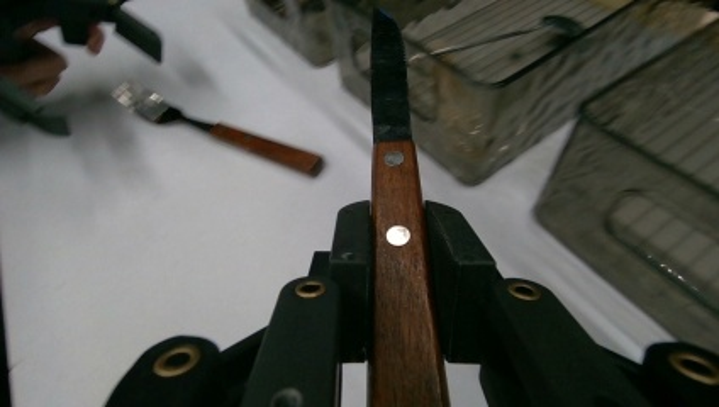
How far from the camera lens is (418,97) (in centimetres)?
21.9

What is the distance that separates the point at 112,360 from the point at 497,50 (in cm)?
34.5

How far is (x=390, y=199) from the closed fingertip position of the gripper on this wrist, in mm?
23

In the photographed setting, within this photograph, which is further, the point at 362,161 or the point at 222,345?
the point at 362,161

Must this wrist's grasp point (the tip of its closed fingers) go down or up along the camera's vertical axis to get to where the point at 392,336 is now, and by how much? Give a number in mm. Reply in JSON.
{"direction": "down", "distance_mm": 18}

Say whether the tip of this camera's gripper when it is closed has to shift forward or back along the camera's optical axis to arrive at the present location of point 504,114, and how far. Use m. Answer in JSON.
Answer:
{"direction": "forward", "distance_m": 0.077}

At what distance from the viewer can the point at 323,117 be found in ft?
0.935

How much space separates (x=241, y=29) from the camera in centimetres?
38.4

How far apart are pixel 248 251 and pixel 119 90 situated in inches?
9.07

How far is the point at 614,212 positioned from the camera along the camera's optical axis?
0.161 meters

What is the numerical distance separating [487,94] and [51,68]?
0.329 m

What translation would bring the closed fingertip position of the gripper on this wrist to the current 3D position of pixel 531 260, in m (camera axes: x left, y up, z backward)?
(-0.083, -0.024, -0.084)

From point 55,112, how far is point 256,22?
20.9 centimetres

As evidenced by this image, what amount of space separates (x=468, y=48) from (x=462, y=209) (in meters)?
0.169

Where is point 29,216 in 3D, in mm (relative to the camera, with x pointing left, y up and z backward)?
(236, -9, -262)

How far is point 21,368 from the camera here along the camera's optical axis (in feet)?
0.641

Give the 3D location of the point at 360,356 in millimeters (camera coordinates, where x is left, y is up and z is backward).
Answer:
(0, -30, -71)

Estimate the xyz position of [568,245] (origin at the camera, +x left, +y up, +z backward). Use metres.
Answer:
(-0.112, -0.022, -0.196)

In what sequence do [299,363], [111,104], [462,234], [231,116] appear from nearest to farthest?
[299,363] → [462,234] → [231,116] → [111,104]

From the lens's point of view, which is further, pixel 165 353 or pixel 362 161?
pixel 362 161

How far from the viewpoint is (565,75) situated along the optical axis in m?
0.200

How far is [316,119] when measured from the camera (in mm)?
285

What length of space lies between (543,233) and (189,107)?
11.38 inches

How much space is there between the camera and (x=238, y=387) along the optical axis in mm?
61

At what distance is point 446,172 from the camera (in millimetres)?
238

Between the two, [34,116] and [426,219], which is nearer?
[426,219]

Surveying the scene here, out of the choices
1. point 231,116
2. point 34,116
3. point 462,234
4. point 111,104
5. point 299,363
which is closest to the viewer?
point 299,363
